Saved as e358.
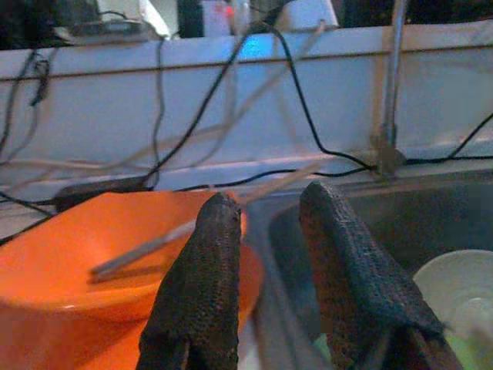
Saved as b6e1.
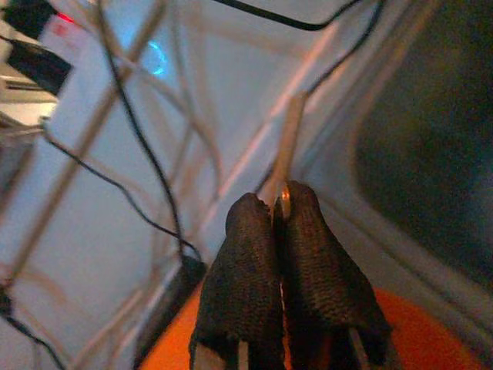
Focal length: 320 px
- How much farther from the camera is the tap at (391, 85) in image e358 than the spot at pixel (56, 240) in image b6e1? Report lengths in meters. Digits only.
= 0.101
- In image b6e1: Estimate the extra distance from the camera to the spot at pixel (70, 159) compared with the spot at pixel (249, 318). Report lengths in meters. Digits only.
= 0.267
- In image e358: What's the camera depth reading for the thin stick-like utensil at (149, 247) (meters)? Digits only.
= 0.282
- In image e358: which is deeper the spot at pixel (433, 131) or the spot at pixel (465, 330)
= spot at pixel (433, 131)
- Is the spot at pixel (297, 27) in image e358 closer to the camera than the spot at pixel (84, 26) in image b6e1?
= no
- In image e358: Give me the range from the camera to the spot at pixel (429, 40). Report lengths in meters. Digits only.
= 0.466
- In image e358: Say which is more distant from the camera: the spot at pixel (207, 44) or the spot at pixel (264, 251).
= spot at pixel (207, 44)
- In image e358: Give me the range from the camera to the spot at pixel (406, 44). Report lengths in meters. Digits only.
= 0.465
